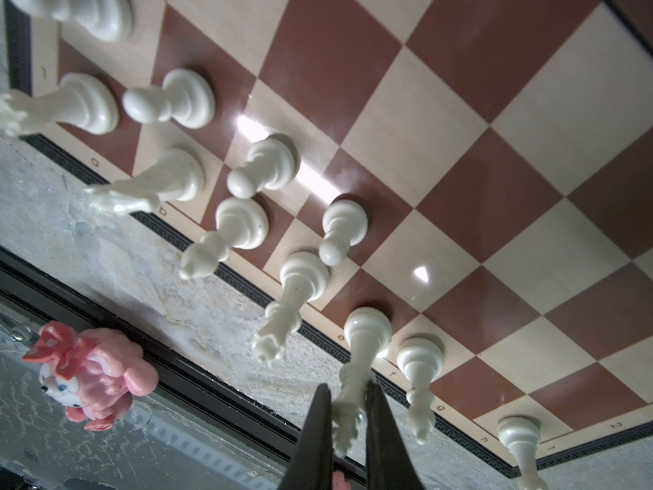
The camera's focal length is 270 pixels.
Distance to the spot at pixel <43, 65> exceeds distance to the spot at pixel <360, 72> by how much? ~1.1 inches
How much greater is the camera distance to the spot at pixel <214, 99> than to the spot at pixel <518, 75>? ~1.0 inches
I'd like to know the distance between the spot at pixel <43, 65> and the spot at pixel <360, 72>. ~4.4 inches
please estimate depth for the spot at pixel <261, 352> ~3.2 inches
